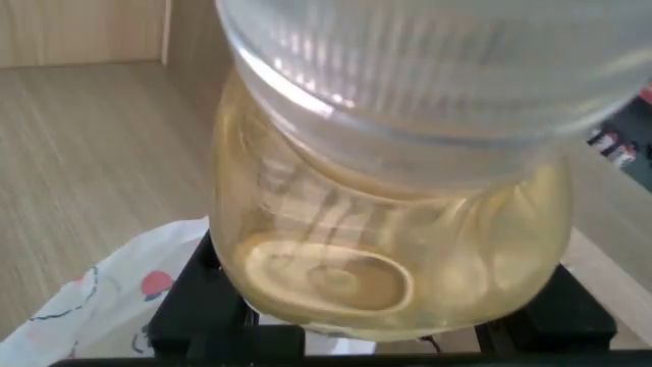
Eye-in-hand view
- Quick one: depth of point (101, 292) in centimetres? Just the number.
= 26.1
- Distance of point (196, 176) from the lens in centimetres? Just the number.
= 42.5
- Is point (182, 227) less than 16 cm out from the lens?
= no
